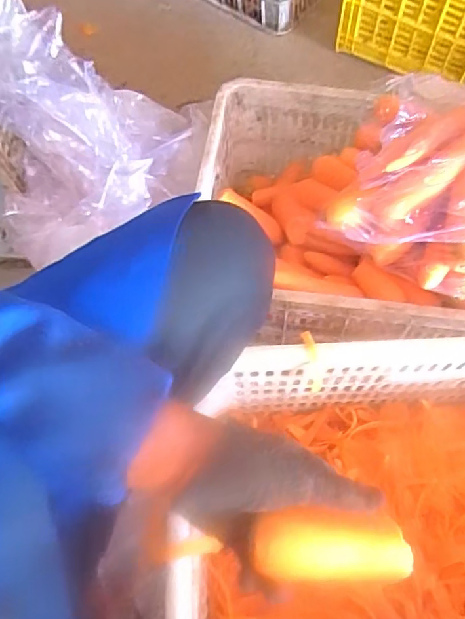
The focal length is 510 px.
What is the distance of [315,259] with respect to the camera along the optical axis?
28.52 inches

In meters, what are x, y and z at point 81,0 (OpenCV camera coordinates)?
(-0.361, -0.765, 1.357)

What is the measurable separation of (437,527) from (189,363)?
1.451ft

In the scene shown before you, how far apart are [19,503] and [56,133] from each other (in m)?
0.616

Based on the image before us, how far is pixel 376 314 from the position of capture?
0.616 m

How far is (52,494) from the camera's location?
322mm

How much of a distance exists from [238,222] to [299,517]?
0.263 m

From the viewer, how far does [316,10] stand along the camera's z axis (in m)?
1.249

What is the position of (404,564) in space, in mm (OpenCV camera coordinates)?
(113, 167, 309)

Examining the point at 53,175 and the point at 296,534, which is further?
the point at 53,175

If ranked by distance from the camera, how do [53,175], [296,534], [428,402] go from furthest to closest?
[53,175], [428,402], [296,534]

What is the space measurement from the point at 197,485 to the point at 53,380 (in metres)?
0.113

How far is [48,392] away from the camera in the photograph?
326 mm

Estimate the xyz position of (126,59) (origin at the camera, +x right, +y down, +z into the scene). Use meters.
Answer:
(-0.252, -0.623, 1.344)

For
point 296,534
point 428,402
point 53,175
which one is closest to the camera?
point 296,534

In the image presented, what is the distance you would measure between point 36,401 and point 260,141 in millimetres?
653

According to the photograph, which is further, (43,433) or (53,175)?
(53,175)

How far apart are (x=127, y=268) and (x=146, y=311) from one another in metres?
0.044

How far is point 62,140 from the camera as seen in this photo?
2.584 ft

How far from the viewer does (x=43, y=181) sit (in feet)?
2.758

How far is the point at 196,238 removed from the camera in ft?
1.520

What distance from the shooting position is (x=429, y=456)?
697 mm

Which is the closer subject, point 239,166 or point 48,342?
point 48,342
